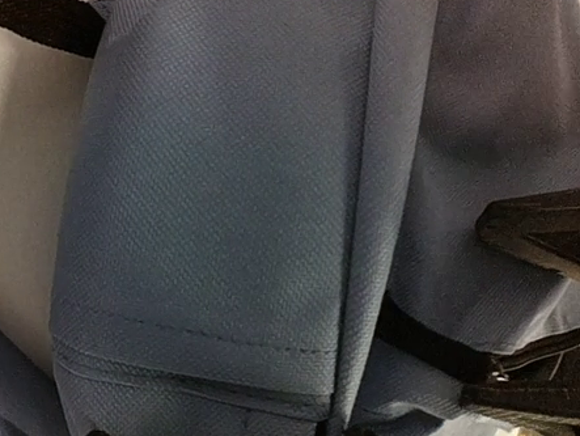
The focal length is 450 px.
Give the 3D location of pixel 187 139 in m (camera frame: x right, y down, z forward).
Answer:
(-0.022, -0.017, 0.092)

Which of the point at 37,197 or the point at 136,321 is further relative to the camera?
the point at 37,197

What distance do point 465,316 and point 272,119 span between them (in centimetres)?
8.4

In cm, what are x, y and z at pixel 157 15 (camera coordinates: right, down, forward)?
(-3.0, -4.8, 9.4)

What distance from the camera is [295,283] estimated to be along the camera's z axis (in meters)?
0.09

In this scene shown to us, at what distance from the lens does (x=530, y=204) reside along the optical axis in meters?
0.12

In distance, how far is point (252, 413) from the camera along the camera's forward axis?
0.09 metres

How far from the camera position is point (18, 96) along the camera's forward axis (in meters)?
0.12

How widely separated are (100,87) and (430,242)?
0.333 feet

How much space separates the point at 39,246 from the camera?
12.8 cm

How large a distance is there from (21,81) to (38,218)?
45mm

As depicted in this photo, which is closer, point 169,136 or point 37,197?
point 169,136

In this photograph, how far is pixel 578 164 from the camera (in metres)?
0.14

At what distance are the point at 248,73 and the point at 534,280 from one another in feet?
0.38

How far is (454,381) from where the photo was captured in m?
0.11

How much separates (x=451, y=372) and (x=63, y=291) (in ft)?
0.34

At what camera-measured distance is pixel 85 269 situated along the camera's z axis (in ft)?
0.30

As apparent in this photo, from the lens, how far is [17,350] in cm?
12.1

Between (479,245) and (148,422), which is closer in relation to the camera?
(148,422)

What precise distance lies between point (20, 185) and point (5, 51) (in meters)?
0.04

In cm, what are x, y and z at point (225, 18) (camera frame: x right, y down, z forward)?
(-1.4, -4.5, 9.4)
